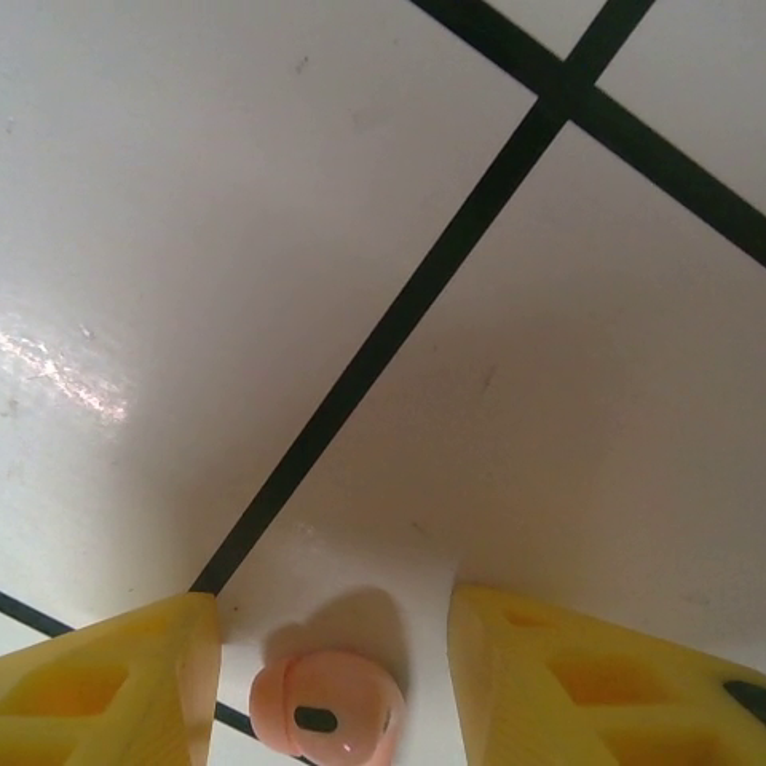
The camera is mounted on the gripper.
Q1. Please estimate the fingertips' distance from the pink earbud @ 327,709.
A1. 0.012 metres

